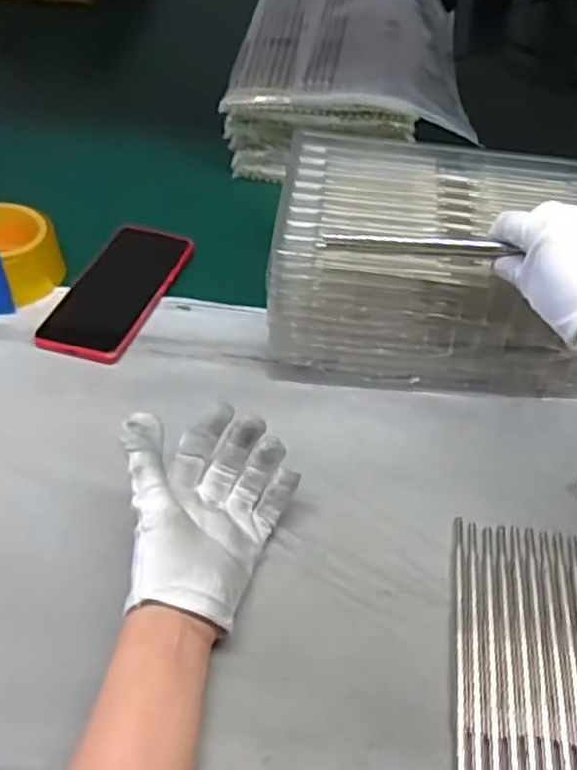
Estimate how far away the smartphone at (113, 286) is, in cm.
64.0
